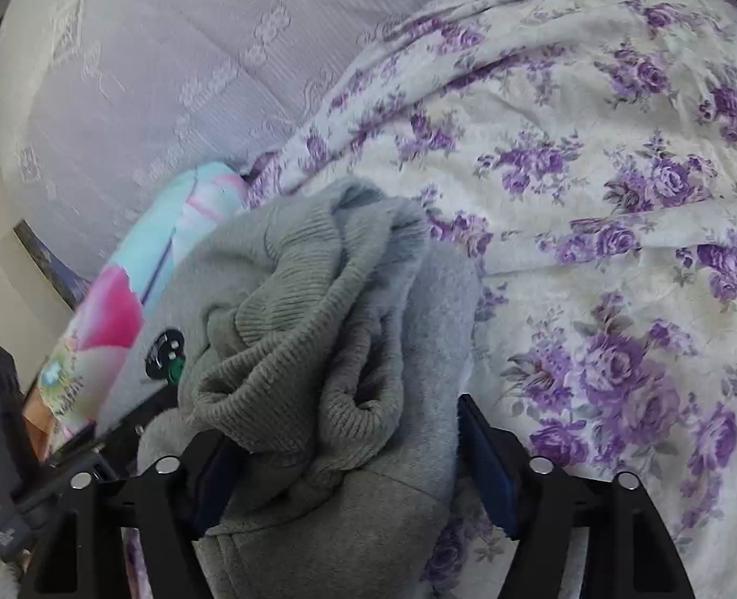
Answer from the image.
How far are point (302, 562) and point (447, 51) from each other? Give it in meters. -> around 0.300m
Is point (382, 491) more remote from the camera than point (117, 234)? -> no
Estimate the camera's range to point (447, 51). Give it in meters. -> around 0.189m
